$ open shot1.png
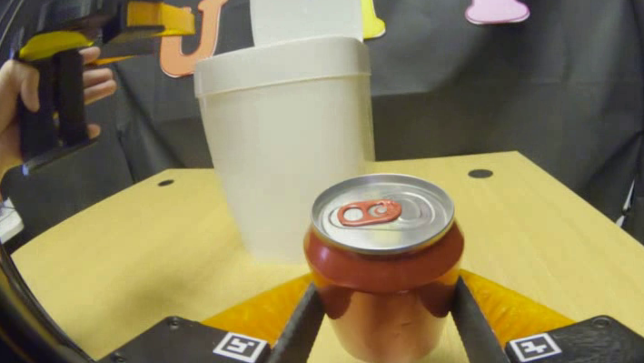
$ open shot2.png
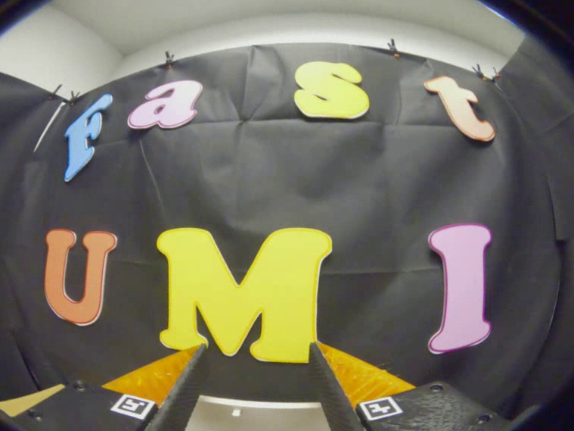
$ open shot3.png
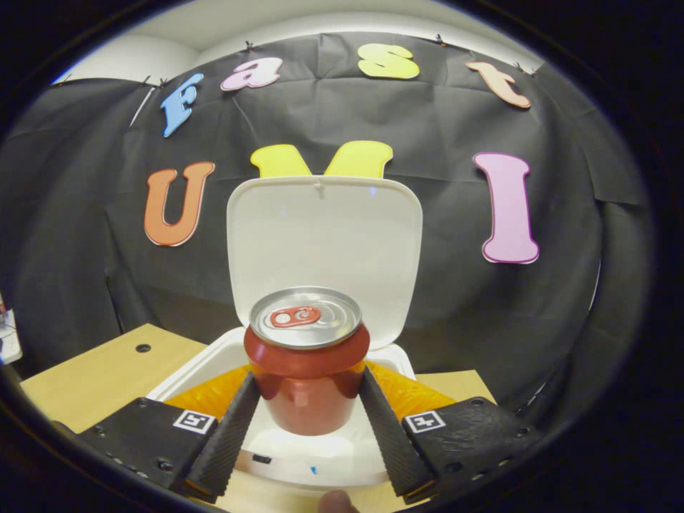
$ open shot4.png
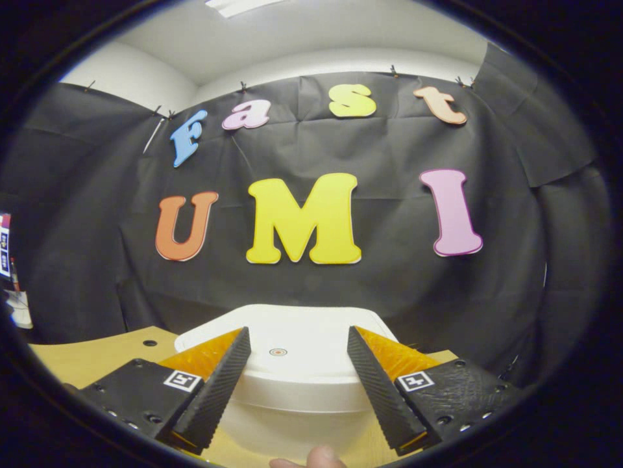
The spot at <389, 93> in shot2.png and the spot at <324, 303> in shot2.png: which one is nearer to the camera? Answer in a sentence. Checking the spot at <389, 93> in shot2.png against the spot at <324, 303> in shot2.png, the one with less depth is the spot at <324, 303> in shot2.png.
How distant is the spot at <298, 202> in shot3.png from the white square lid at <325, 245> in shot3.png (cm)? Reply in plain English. Straight-line distance, the white square lid at <325, 245> in shot3.png to the spot at <298, 202> in shot3.png: 5.3 centimeters.
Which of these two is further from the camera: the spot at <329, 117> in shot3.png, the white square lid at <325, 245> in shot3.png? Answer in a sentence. Of the spot at <329, 117> in shot3.png and the white square lid at <325, 245> in shot3.png, the camera is farther from the spot at <329, 117> in shot3.png.
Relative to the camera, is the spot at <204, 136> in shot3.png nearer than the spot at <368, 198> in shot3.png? no
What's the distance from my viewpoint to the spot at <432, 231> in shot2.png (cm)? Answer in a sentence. Along the camera's viewing axis, the spot at <432, 231> in shot2.png is 43.9 centimeters out.
